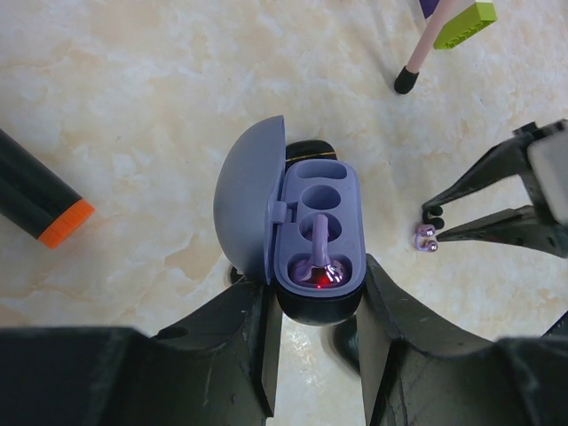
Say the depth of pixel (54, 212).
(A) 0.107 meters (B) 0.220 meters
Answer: (B)
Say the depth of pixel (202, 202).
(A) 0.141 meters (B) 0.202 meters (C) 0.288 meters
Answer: (C)
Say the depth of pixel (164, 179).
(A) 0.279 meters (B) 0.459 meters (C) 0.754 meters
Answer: (A)
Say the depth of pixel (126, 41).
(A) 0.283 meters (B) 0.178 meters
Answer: (A)
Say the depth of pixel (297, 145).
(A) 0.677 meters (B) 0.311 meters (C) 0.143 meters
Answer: (B)
